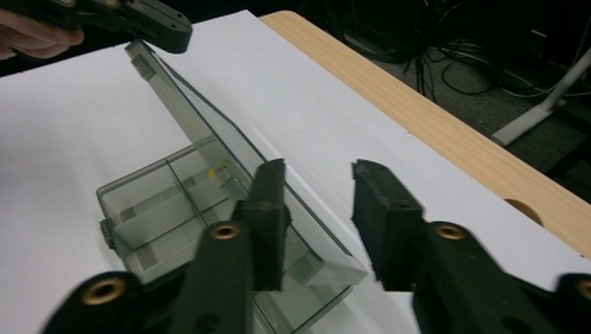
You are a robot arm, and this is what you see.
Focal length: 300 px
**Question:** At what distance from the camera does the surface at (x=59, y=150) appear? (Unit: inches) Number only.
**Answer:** 13.6

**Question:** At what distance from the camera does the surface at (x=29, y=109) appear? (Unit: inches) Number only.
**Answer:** 15.2

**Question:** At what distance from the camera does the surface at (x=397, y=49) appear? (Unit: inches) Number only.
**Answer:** 61.0

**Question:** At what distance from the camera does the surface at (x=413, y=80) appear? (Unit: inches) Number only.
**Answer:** 59.6

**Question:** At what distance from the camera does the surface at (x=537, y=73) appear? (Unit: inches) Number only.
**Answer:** 60.8

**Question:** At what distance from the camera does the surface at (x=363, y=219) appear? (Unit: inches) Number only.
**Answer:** 3.6

